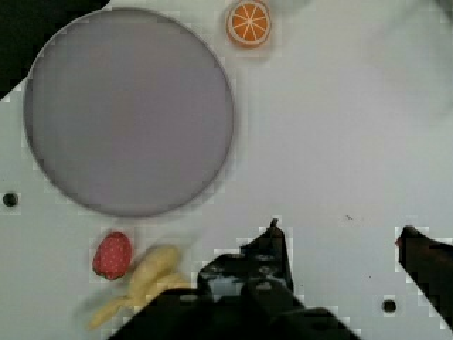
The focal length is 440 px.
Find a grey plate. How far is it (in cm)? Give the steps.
Location: (129, 109)
Endpoints: (24, 112), (232, 112)
Size in the image = 232 - 24 = 208 px
Real size ~ 23.6 cm
Distance = focal length * real size / size in the image = 440 * 23.6 / 208 = 49.9 cm
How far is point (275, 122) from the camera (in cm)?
54.6
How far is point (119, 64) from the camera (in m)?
0.52
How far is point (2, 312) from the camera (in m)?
0.54
